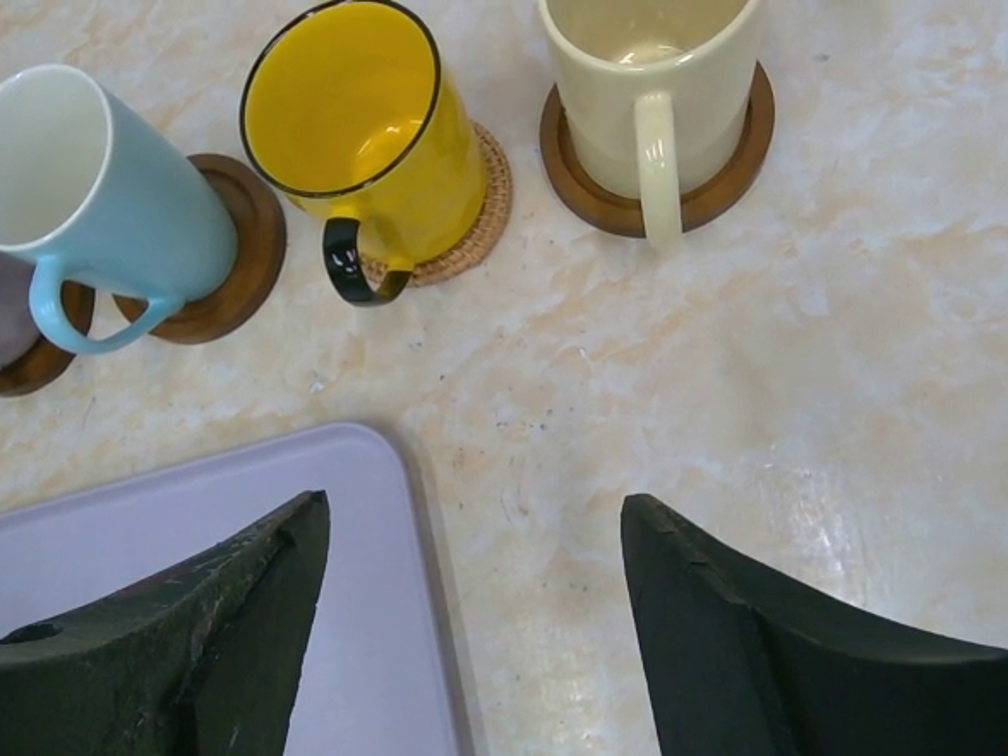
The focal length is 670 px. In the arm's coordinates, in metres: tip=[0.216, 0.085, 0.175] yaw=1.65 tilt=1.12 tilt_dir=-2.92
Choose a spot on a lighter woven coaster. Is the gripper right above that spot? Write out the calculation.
Lighter woven coaster: pixel (486, 232)
Spot straight below the gripper: (576, 540)
Gap right in the picture ≈ -0.039 m
Gap up in the picture ≈ 0.150 m
Picture right, in the arm's axes = (cos(yaw), sin(yaw)) = (cos(1.65), sin(1.65)) = (-0.079, 0.997)
Picture up, in the arm's axes = (-sin(yaw), cos(yaw)) = (-0.997, -0.079)
Move = gap right × picture right + gap up × picture up = -0.039 × (-0.079, 0.997) + 0.150 × (-0.997, -0.079) = (-0.146, -0.051) m
New position = tip + move = (0.216, 0.085) + (-0.146, -0.051) = (0.070, 0.034) m
Length of the move = √((-0.146)² + (-0.051)²) = 0.155 m
Lined up (within 0.02 m)? 0.155 ≥ 0.02, so no
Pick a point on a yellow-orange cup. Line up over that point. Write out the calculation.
Yellow-orange cup: pixel (357, 127)
Spot straight below the gripper: (576, 540)
Gap right in the picture ≈ -0.098 m
Gap up in the picture ≈ 0.200 m
Picture right, in the arm's axes = (cos(yaw), sin(yaw)) = (cos(1.65), sin(1.65)) = (-0.079, 0.997)
Picture up, in the arm's axes = (-sin(yaw), cos(yaw)) = (-0.997, -0.079)
Move = gap right × picture right + gap up × picture up = -0.098 × (-0.079, 0.997) + 0.200 × (-0.997, -0.079) = (-0.192, -0.114) m
New position = tip + move = (0.216, 0.085) + (-0.192, -0.114) = (0.024, -0.029) m
Length of the move = √((-0.192)² + (-0.114)²) = 0.223 m
Lined up before moving (within 0.02 m)? 0.223 ≥ 0.02, so no
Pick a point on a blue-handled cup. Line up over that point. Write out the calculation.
Blue-handled cup: pixel (67, 184)
Spot straight below the gripper: (576, 540)
Gap right in the picture ≈ -0.222 m
Gap up in the picture ≈ 0.160 m
Picture right, in the arm's axes = (cos(yaw), sin(yaw)) = (cos(1.65), sin(1.65)) = (-0.079, 0.997)
Picture up, in the arm's axes = (-sin(yaw), cos(yaw)) = (-0.997, -0.079)
Move = gap right × picture right + gap up × picture up = -0.222 × (-0.079, 0.997) + 0.160 × (-0.997, -0.079) = (-0.142, -0.234) m
New position = tip + move = (0.216, 0.085) + (-0.142, -0.234) = (0.074, -0.149) m
Length of the move = √((-0.142)² + (-0.234)²) = 0.274 m
Lined up before moving (within 0.02 m)? 0.274 ≥ 0.02, so no
